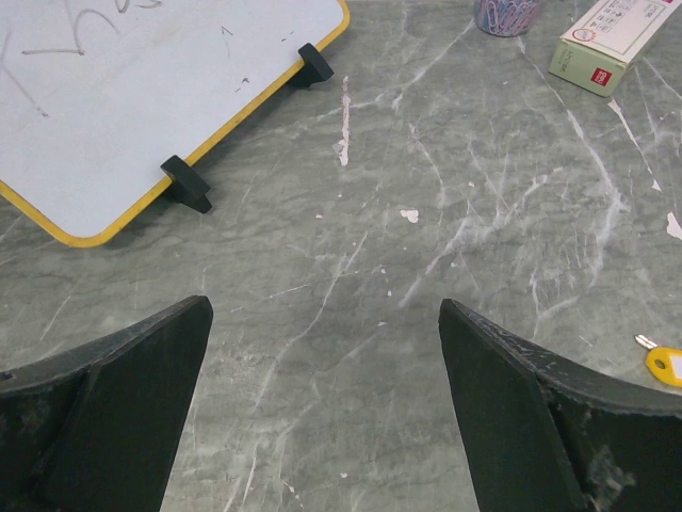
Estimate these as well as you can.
(1) How far away along the pointing direction is the whiteboard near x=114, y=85 from the gripper fingertips? Measure in centimeters. Return JSON.
Solution: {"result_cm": 17.5}
(2) What distance separates the key from the camera? Measure in centimeters. Return JSON.
Solution: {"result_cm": 23.0}
(3) From the jaws, how far left or right is the whiteboard? Measure in centimeters. Return JSON. Positive means left.
Solution: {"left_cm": 15.0}
(4) left/right distance from the fingertips to the key
Measure in centimeters. Return JSON. Use signs: + is left.
Solution: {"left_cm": -17.9}
